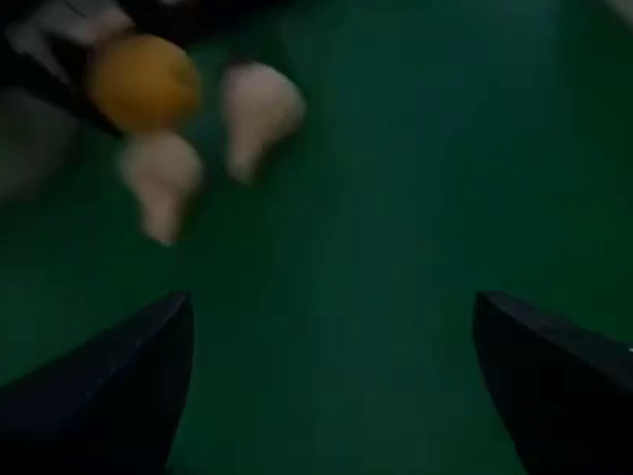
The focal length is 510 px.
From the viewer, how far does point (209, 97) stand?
39.2cm

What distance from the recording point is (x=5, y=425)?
0.159 feet

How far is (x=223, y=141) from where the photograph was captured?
0.35 metres

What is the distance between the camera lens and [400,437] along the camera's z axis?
0.19 meters

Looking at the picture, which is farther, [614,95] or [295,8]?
[295,8]

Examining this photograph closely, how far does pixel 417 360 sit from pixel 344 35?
0.26 m

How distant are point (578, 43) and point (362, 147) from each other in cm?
13.1

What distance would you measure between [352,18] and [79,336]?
294 millimetres

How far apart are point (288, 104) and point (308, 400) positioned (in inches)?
6.62

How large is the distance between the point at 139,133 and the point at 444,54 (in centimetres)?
19.4

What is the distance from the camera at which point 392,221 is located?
25.4 centimetres

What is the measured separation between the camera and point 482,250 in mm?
227

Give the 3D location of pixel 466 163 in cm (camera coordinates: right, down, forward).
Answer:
(7.5, -3.7, 26.1)

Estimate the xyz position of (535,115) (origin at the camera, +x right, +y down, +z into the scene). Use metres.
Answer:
(0.111, -0.062, 0.264)

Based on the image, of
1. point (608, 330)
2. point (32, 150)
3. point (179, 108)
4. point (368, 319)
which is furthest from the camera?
point (32, 150)

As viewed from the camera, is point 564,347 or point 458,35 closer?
point 564,347

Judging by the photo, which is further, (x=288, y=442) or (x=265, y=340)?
(x=265, y=340)

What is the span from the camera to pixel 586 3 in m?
0.30

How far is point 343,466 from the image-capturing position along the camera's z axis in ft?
0.62

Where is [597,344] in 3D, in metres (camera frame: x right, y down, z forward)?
(0.043, 0.017, 0.082)

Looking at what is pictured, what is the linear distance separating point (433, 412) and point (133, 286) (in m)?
0.18

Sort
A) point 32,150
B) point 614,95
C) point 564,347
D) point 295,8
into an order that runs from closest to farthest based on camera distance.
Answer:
point 564,347 < point 614,95 < point 32,150 < point 295,8

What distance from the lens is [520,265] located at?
0.710ft
